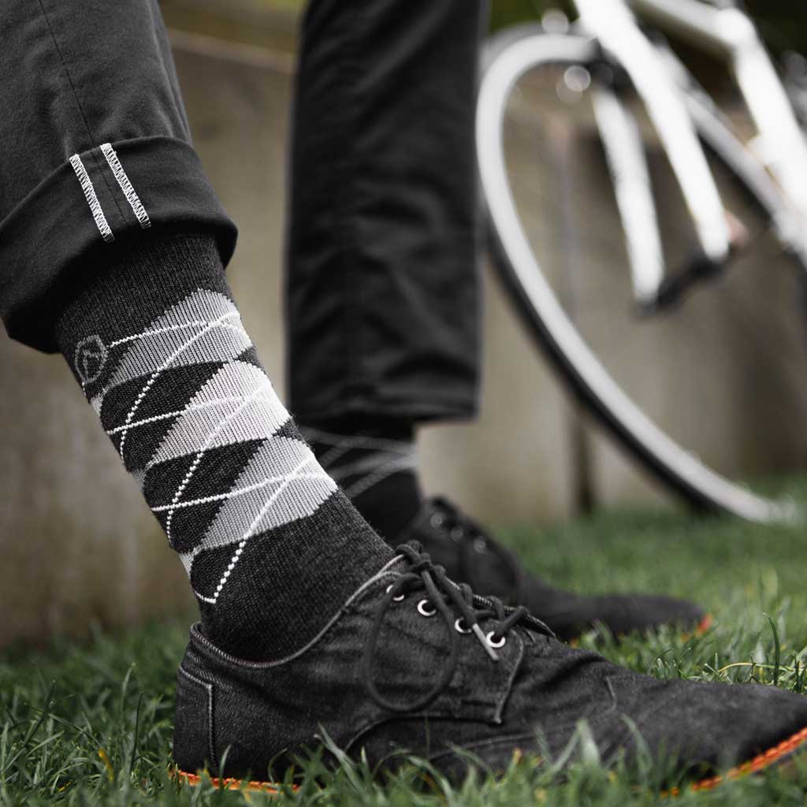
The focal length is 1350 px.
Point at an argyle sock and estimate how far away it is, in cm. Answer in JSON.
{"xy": [214, 448], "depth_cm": 72.5}
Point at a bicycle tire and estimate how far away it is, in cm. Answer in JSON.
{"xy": [544, 303], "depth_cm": 147.4}
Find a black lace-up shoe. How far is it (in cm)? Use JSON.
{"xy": [532, 591], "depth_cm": 99.1}
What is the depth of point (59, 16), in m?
0.72
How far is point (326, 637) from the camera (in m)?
0.72
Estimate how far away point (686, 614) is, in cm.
95.9
